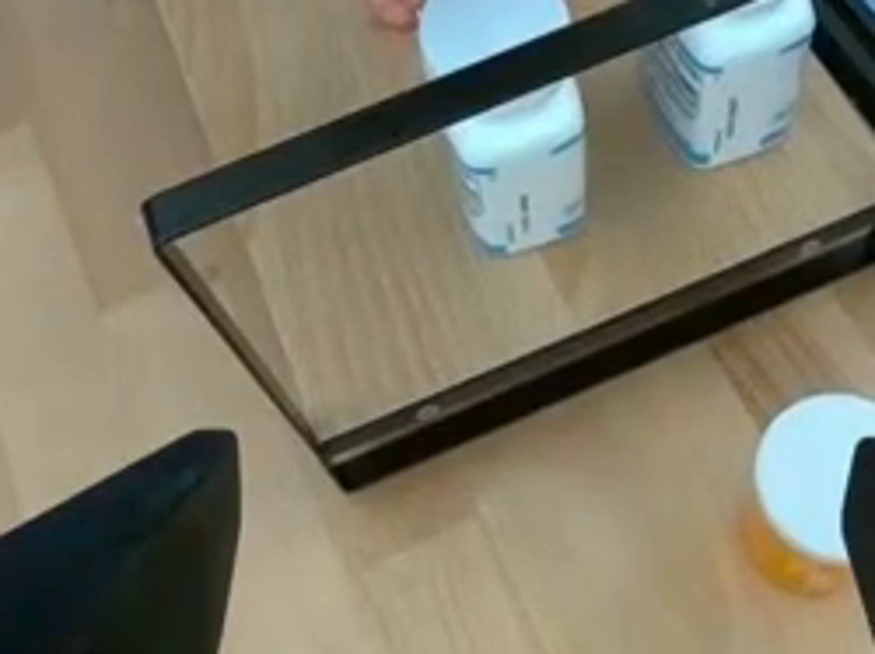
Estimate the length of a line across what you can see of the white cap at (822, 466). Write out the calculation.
Real span ≈ 4.4 cm
Edges: (780, 535), (865, 398)
Apparent span = √((865 − 780)² + (535 − 398)²) = 161 px
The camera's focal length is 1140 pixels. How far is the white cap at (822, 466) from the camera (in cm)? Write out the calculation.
Distance = focal length × real span / apparent span = 1140 × 4.4 / 161 = 31.2 cm
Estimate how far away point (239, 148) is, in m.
0.391
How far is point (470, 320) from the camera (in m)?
0.351
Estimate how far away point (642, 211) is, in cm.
35.9
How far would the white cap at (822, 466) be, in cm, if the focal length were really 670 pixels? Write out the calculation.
Distance = focal length × real span / apparent span = 670 × 4.4 / 161 = 18.3 cm
